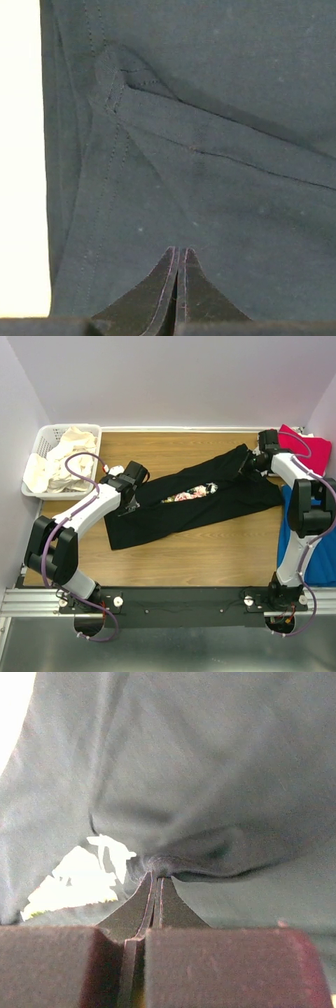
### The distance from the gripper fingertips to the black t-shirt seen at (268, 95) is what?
3.9 inches

